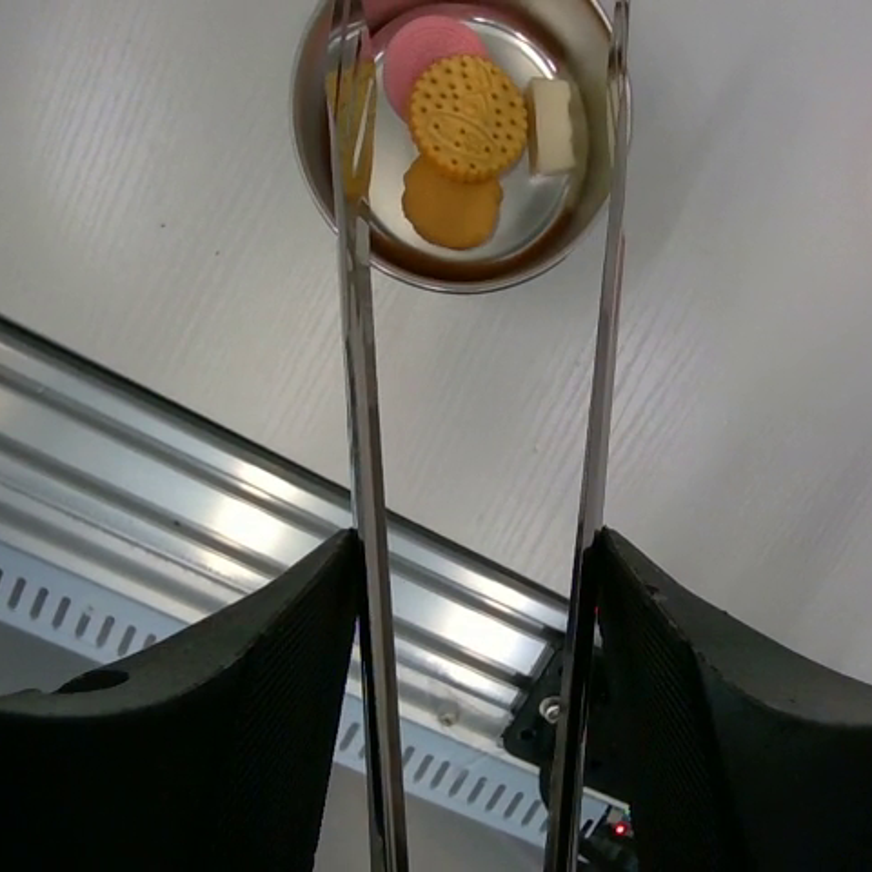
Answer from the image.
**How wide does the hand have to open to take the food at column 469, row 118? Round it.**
5 centimetres

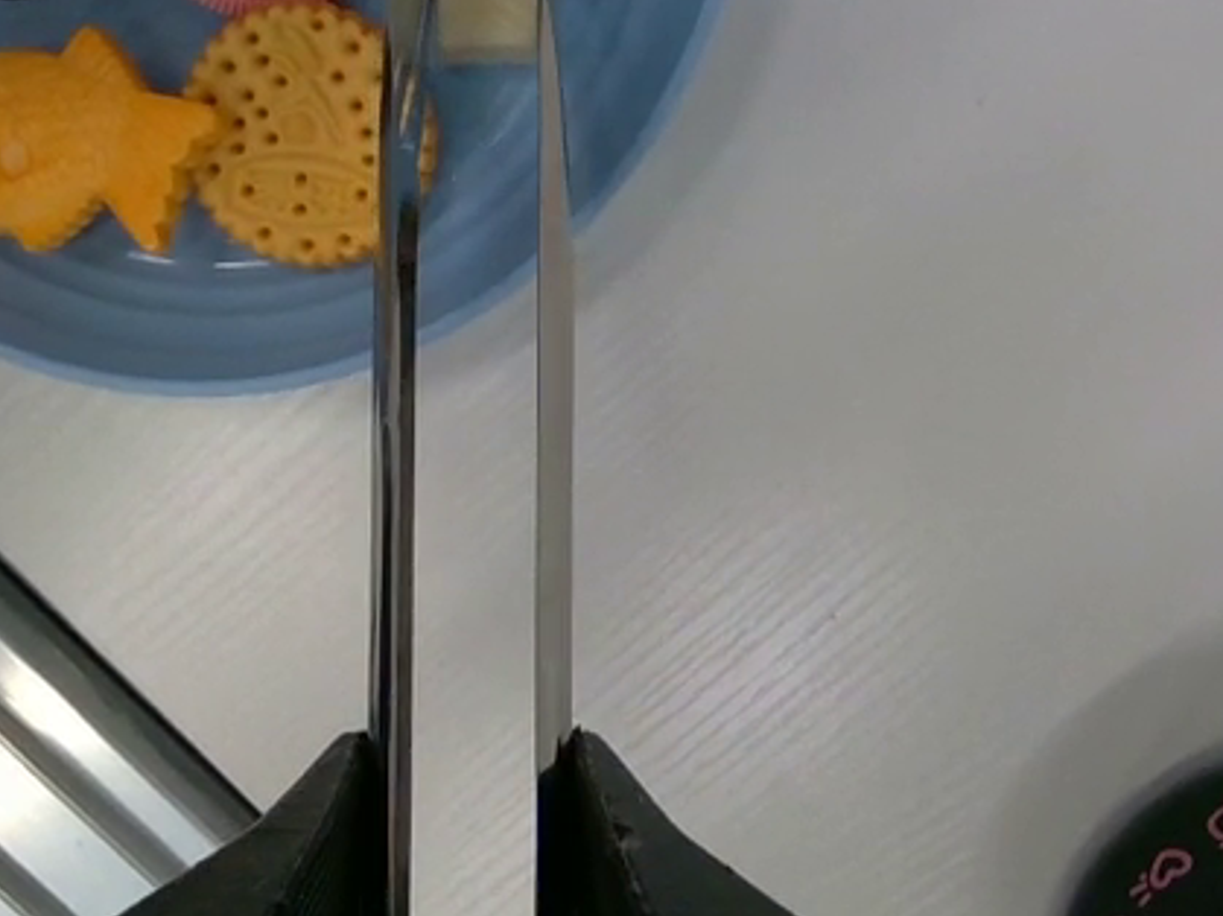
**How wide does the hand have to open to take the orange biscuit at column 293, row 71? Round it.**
3 centimetres

